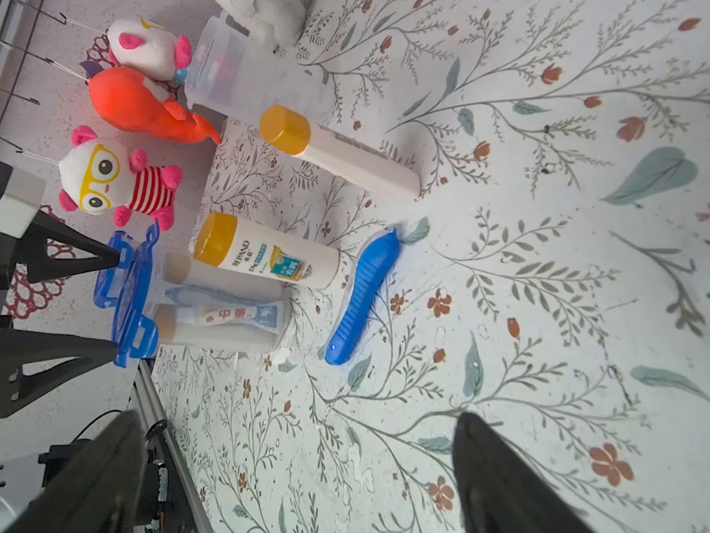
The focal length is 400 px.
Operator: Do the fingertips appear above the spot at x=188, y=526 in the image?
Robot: Yes.
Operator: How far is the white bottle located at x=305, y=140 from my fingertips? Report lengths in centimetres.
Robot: 17 cm.
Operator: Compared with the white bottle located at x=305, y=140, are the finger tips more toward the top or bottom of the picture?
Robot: Bottom.
